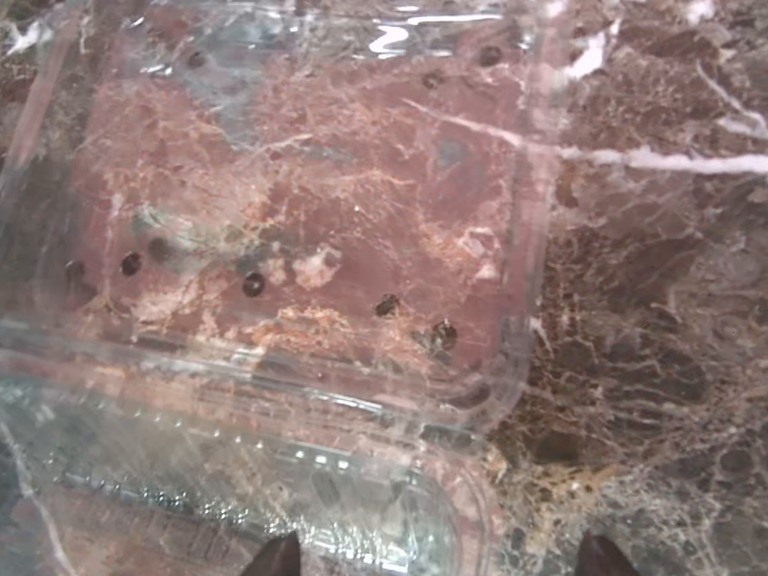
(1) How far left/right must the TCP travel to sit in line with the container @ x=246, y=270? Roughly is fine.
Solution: 7 centimeters to the left
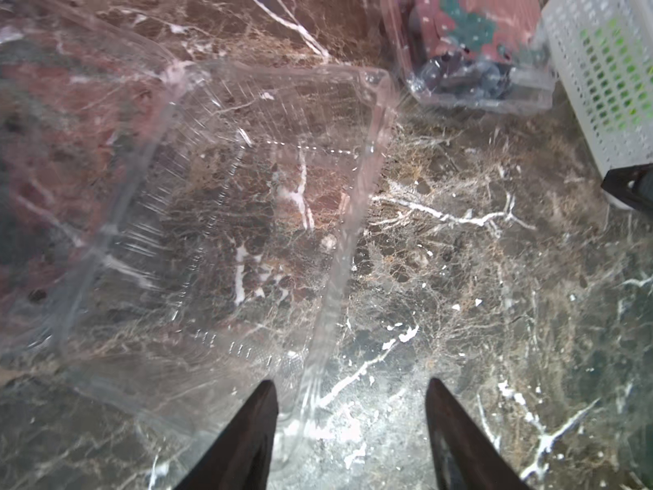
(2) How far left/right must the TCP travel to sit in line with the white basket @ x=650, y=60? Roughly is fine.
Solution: 31 centimeters to the right
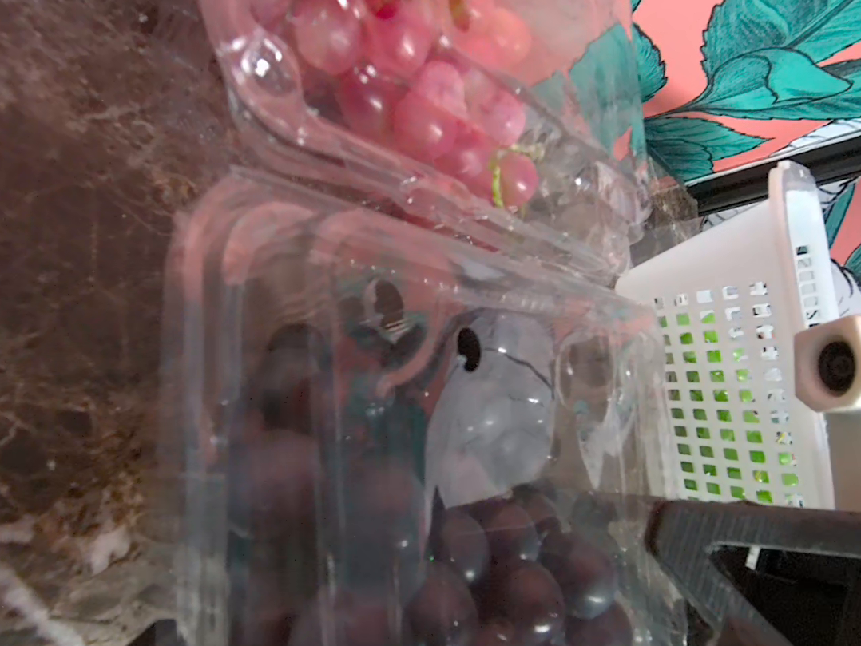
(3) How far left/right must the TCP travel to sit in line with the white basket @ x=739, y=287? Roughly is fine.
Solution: 15 centimeters to the right
